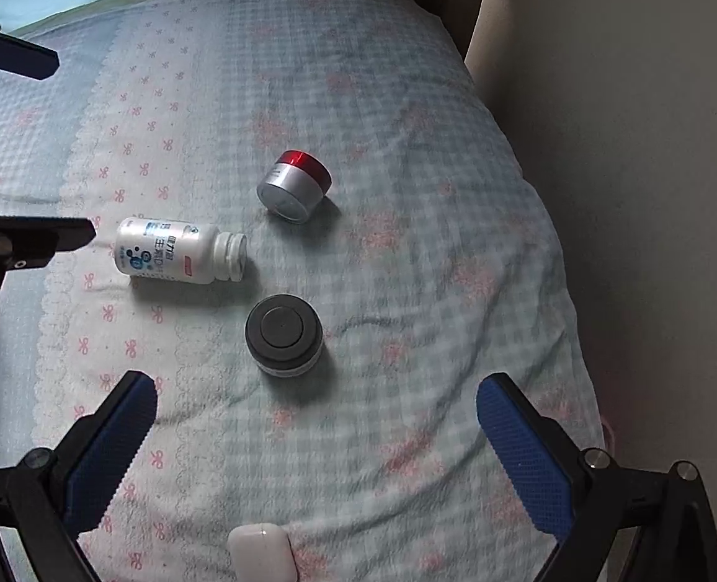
what depth is pixel [138, 431] at
[a] 17.8 cm [b] 9.1 cm [c] 34.8 cm
[b]
Is pixel [94, 431] more remote from the camera than pixel [77, 67]?
[a] No [b] Yes
[a]
dist pixel [176, 388] to pixel [138, 431]?
[a] 30.2 cm [b] 46.1 cm [c] 19.7 cm
[c]
